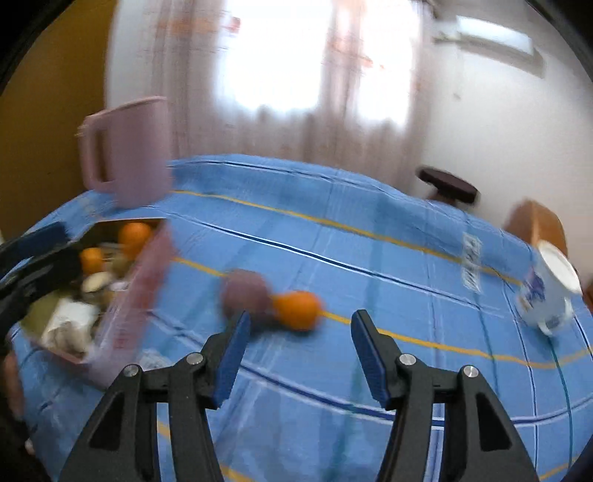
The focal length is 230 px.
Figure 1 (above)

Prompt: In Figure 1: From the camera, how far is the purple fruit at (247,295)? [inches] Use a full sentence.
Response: In camera coordinates, the purple fruit at (247,295) has a depth of 6.6 inches.

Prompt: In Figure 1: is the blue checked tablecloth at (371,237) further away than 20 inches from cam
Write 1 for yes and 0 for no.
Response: 0

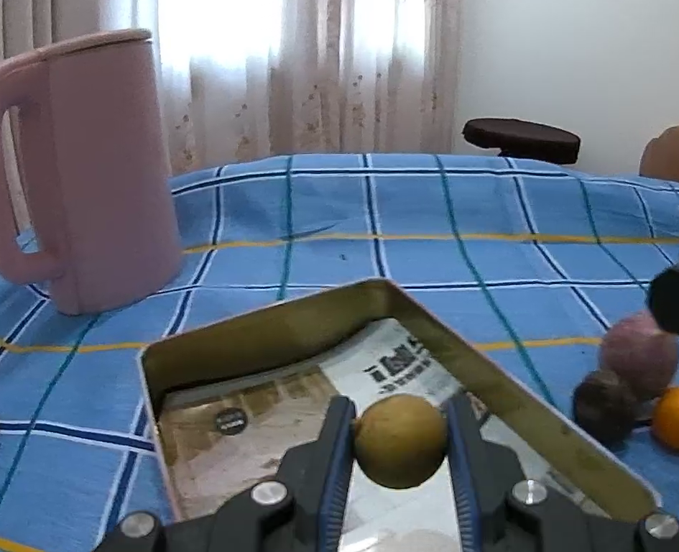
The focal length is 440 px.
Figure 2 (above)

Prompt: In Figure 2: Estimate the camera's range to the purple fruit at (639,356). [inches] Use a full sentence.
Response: Measured from the camera, the purple fruit at (639,356) is 7.4 inches away.

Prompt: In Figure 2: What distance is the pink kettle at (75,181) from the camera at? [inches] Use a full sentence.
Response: From where the picture was taken, the pink kettle at (75,181) is about 11.1 inches away.

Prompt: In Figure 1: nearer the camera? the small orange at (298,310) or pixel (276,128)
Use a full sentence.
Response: Between the small orange at (298,310) and pixel (276,128), the one more in the foreground is the small orange at (298,310).

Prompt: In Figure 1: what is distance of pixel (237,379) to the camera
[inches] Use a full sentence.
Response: The distance from the camera to pixel (237,379) is 5.9 inches.

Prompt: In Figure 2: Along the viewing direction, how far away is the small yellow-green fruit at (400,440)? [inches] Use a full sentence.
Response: Measured from the camera, the small yellow-green fruit at (400,440) is 3.9 inches away.

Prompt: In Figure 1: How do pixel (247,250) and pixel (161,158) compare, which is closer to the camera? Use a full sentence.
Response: Of pixel (247,250) and pixel (161,158), the camera is closer to pixel (247,250).

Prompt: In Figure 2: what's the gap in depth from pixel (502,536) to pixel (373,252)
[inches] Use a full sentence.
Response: The front-to-back separation from pixel (502,536) back to pixel (373,252) is 12.7 inches.

